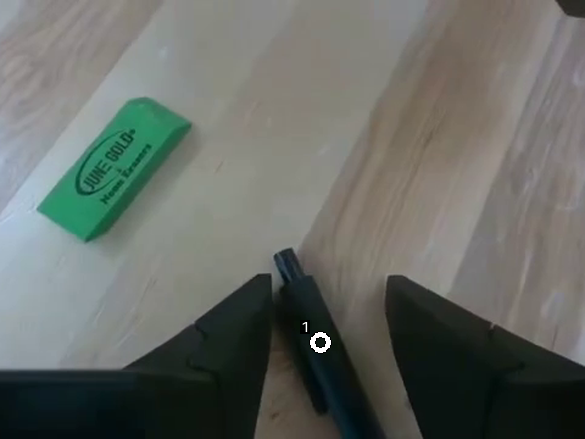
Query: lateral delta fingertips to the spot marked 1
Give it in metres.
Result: 0.005m left
